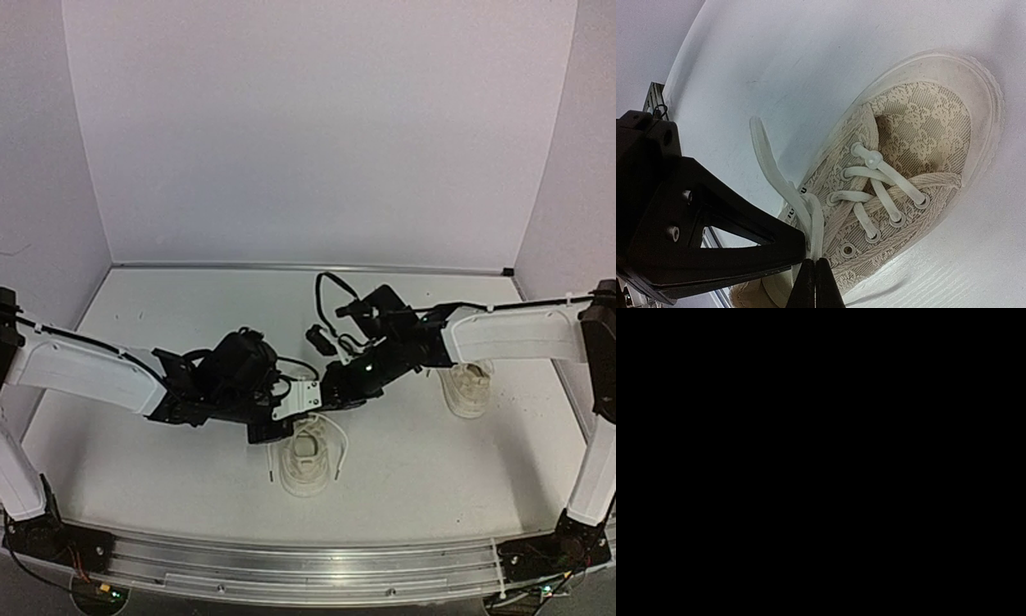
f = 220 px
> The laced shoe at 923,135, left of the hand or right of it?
Right, judging by the image.
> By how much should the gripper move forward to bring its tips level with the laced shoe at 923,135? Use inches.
1.9 inches from the fingertips.
